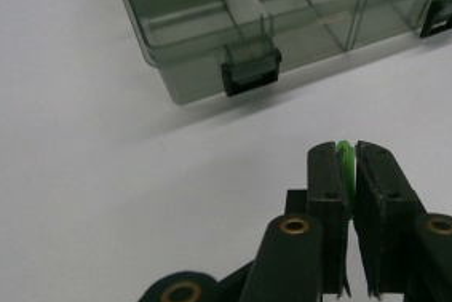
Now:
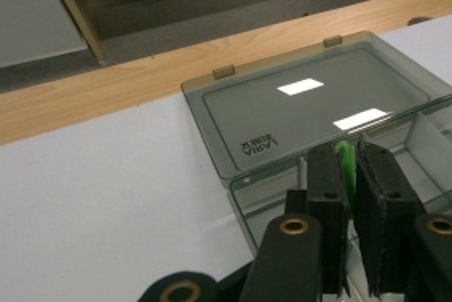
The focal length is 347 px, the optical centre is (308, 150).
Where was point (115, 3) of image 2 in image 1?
out of view
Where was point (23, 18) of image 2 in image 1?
out of view
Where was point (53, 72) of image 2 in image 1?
out of view
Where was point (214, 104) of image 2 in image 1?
out of view
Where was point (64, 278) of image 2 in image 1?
out of view
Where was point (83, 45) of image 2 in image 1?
out of view
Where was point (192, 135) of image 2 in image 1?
out of view
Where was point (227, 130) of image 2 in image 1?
out of view
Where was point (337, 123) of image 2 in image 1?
out of view
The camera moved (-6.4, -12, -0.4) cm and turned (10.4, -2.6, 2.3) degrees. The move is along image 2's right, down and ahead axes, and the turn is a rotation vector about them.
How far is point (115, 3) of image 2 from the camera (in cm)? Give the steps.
Match in image 1: out of view, so can't triangulate
Depth ≈ 149.3 cm
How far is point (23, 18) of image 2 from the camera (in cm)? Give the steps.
Match in image 1: out of view, so can't triangulate
Depth ≈ 106.7 cm
